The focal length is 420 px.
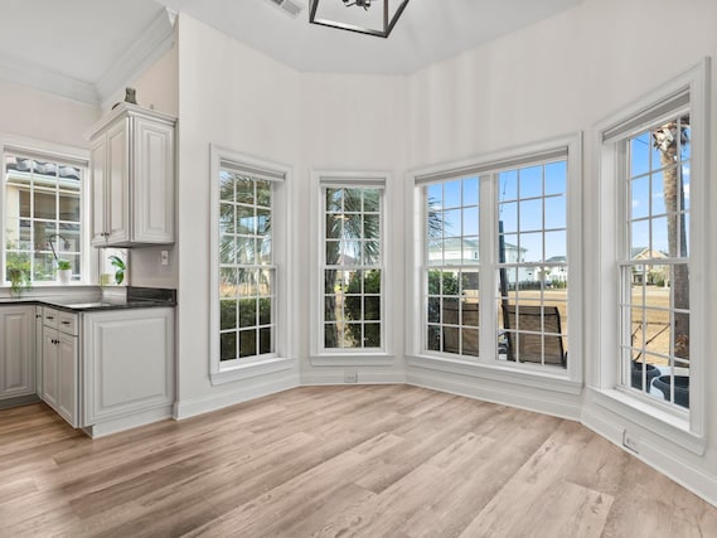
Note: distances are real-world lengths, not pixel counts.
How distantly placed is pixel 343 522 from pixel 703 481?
6.14ft

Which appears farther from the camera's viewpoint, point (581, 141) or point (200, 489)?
point (581, 141)

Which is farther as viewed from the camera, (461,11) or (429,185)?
(429,185)

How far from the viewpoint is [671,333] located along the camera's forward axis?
2.53 m

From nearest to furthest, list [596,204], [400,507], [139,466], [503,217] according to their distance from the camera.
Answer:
[400,507]
[139,466]
[596,204]
[503,217]

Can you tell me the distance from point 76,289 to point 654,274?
528cm

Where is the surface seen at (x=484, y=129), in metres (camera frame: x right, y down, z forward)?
(1.15, -1.27, 3.78)

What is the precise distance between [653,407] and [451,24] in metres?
3.32

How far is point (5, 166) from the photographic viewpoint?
4261 millimetres

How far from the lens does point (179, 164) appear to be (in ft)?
11.5

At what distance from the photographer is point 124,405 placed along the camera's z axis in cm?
318

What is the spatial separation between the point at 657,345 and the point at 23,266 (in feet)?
18.2

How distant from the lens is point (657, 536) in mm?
1808

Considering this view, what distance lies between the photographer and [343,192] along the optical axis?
4435mm

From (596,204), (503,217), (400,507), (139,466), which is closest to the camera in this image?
(400,507)

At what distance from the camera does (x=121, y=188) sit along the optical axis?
11.4 ft

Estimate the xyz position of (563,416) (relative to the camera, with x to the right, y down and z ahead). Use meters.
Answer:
(1.63, 1.17, 3.28)

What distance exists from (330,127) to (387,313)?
200cm

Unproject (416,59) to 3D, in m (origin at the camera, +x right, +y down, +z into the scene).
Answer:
(0.57, -2.05, 4.10)

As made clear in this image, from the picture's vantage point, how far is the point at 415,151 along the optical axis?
14.0ft

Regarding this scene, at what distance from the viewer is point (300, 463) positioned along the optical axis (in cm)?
256

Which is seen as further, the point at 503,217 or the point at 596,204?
the point at 503,217

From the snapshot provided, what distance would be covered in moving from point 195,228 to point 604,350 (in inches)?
131
